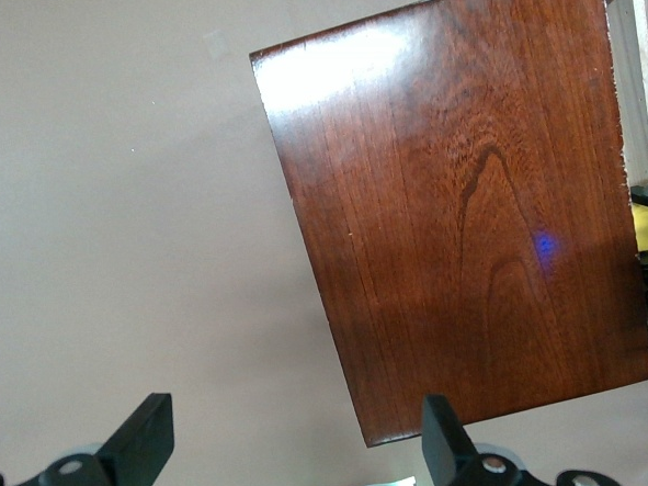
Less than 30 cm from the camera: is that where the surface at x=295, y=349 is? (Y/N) N
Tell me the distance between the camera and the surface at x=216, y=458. 61.6 cm
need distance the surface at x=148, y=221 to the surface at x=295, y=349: 25.9 cm
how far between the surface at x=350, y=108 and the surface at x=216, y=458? 54.1 cm
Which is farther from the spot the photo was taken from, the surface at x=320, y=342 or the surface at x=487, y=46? the surface at x=320, y=342
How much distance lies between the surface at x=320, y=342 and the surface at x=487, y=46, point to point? 40.7 cm
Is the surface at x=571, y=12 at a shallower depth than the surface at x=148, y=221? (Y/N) Y
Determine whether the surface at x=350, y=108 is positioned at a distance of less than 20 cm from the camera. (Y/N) N
